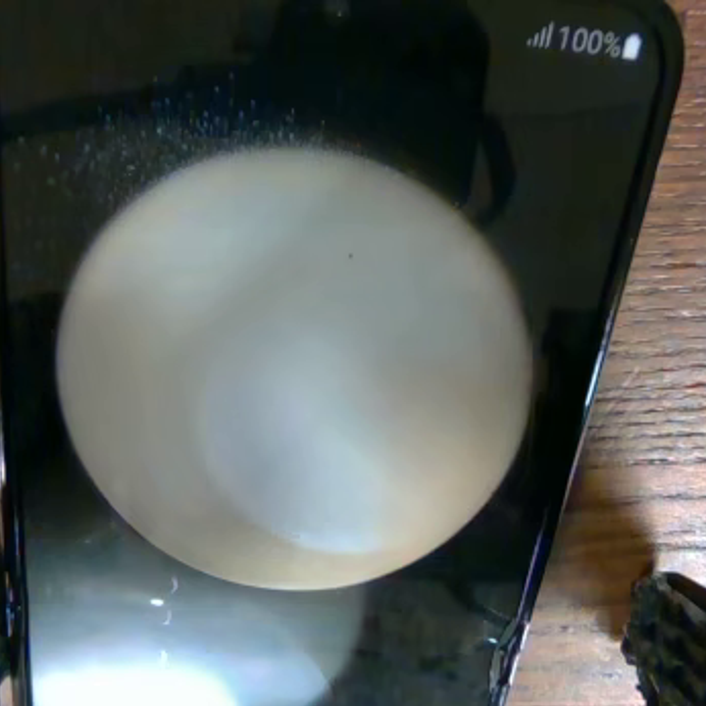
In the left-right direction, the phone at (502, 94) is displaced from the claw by 0.8 in to the right.
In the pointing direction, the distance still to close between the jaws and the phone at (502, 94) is 0.4 in.
